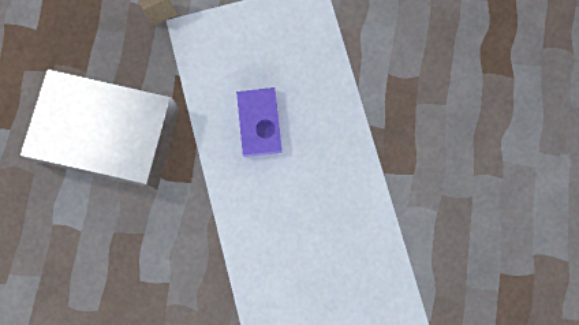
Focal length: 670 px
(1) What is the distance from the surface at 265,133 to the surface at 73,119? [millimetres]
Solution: 225 mm
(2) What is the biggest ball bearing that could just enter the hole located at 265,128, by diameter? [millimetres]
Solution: 24 mm
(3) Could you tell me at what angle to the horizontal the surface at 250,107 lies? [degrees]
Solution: 0 deg
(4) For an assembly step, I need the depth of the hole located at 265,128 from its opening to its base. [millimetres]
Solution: 15 mm
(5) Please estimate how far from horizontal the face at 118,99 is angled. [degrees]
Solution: 0 deg
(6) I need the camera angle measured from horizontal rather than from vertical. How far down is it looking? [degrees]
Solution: 82 deg
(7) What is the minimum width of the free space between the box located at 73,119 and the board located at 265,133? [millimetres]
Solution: 73 mm
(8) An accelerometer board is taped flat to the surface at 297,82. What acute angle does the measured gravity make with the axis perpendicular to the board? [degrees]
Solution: 0 deg
